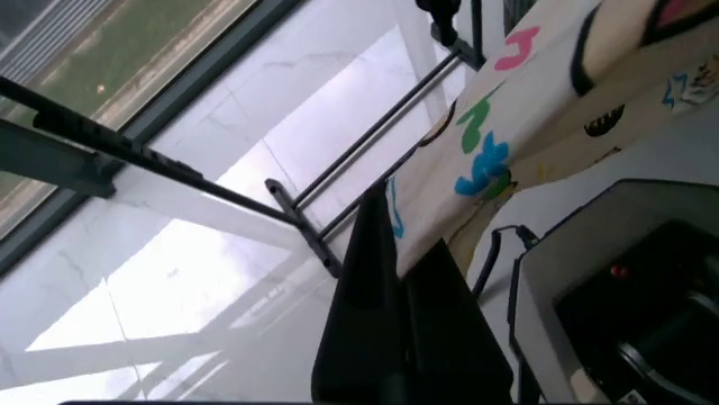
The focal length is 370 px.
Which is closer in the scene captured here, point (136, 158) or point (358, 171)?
point (136, 158)

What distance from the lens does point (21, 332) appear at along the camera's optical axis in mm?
1425

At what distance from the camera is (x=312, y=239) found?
108.3 cm

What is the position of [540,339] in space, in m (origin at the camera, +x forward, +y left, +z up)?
(0.653, -0.328, -0.238)

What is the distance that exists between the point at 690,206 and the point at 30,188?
2051 millimetres

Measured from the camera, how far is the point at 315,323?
41.80 inches

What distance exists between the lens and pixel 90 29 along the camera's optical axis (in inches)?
46.40

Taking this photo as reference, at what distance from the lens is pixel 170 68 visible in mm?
1427

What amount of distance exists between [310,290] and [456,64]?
844 mm

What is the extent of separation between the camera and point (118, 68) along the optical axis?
1318 millimetres

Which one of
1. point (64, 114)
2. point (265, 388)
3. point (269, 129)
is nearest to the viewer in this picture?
point (64, 114)

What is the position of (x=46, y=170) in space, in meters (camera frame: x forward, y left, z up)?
(1.222, 1.044, 0.120)

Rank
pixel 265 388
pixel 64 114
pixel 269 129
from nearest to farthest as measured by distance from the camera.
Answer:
pixel 64 114 → pixel 265 388 → pixel 269 129

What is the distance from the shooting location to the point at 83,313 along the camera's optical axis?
135.1 centimetres

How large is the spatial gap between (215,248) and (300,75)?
2.250 ft

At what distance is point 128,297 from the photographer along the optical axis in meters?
1.303

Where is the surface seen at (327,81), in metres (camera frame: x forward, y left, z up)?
(1.303, 0.106, 0.441)

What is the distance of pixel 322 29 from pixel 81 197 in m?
1.198

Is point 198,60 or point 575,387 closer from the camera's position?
point 575,387

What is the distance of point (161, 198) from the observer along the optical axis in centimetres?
138.4

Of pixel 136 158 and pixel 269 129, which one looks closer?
pixel 136 158

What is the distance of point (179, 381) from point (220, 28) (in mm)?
1277

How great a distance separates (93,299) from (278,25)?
4.132 ft
